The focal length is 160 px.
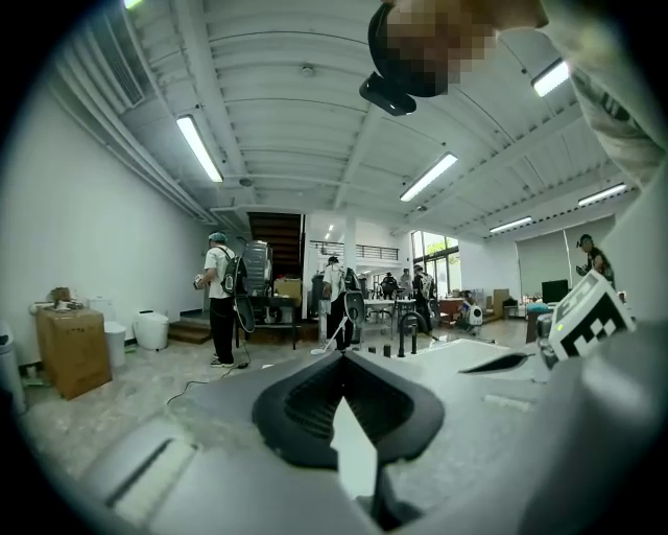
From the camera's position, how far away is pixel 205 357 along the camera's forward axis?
1533 mm

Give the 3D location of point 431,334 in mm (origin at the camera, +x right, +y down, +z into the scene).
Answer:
(1878, 1299, 2802)

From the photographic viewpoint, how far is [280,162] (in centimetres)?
201.3

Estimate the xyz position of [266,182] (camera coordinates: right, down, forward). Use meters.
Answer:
(-1.278, -1.570, 2.427)

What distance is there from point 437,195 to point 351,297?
2.538 m

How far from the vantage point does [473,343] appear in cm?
91.2

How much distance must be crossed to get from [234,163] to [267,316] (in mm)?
2437

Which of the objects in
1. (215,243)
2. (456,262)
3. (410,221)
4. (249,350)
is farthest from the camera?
(456,262)

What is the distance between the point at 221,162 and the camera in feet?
5.858

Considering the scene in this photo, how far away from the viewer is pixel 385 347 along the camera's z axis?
83.8cm

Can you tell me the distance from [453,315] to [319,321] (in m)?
3.434

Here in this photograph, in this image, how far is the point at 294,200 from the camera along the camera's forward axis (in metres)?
2.971

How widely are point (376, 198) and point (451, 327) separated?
3582mm

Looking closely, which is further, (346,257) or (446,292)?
(446,292)

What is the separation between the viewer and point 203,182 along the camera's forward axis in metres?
2.068

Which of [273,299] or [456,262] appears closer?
[273,299]

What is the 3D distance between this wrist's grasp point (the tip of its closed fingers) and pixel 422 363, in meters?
0.997

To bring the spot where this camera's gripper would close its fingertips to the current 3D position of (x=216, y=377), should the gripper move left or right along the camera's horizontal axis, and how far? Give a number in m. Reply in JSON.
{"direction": "left", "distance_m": 1.292}

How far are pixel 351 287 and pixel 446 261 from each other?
175.79 inches

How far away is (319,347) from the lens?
245.2 centimetres

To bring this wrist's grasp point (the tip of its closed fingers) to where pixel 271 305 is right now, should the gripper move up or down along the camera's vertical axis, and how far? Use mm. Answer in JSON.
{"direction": "down", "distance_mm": 499}

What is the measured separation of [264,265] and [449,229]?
15.712ft

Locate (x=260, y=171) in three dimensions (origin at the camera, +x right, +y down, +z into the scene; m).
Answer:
(-1.283, -1.622, 2.168)

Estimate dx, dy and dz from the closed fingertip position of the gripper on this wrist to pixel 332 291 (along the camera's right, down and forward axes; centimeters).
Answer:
(-10.5, 24.5, 220.3)

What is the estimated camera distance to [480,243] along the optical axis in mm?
4185

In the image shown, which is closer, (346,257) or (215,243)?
(215,243)

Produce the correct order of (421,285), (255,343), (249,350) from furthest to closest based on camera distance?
(421,285), (255,343), (249,350)
